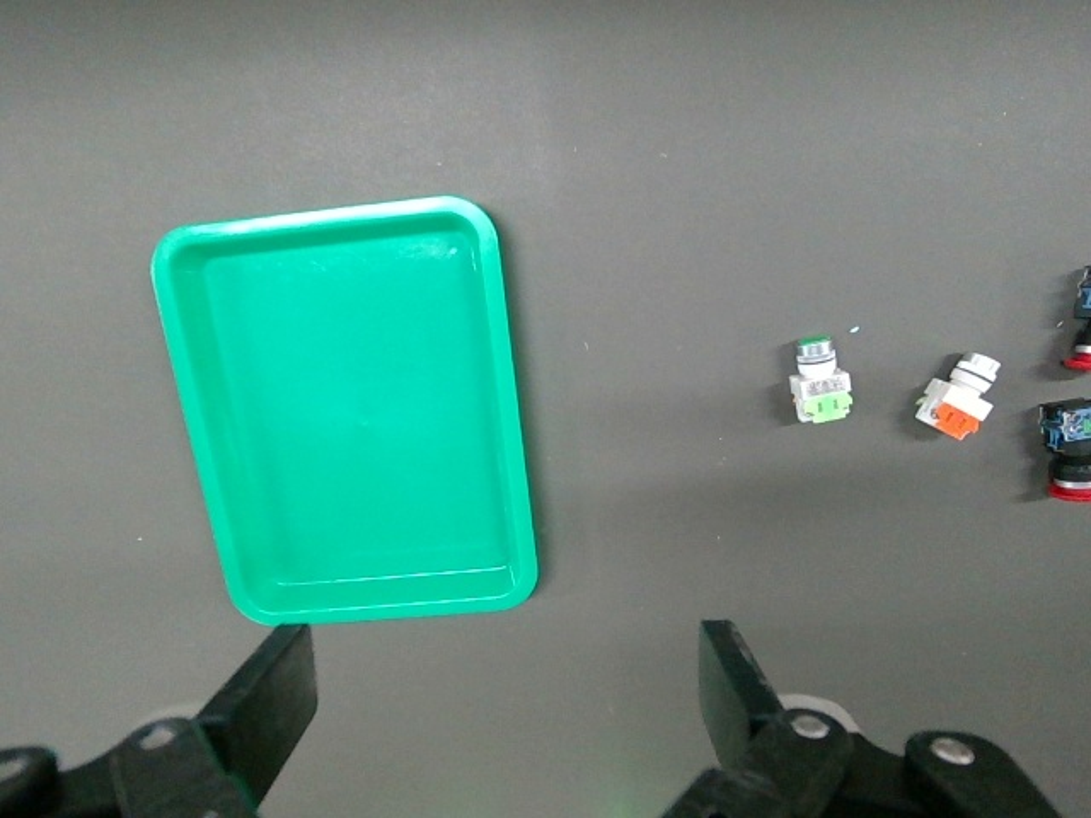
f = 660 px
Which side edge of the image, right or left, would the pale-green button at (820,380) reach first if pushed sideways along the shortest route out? right
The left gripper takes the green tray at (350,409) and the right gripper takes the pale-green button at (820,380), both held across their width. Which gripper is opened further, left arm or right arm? left arm
